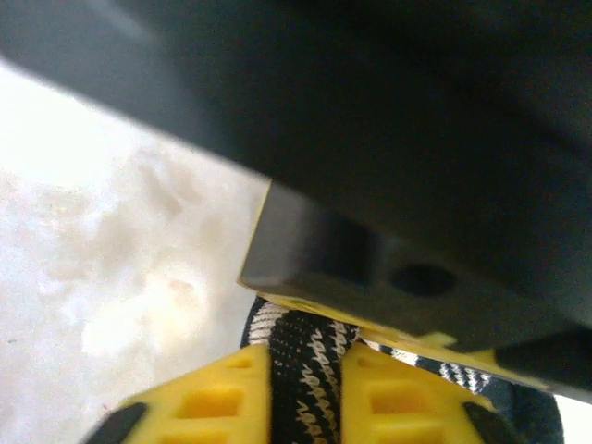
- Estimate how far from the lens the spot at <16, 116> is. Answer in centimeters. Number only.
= 9.2
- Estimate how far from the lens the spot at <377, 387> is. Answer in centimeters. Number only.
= 7.0
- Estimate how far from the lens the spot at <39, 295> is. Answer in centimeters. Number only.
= 8.8
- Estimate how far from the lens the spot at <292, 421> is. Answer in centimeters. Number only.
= 7.6
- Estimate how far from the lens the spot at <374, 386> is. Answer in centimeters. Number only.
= 7.0
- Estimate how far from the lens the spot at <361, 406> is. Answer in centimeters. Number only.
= 6.3
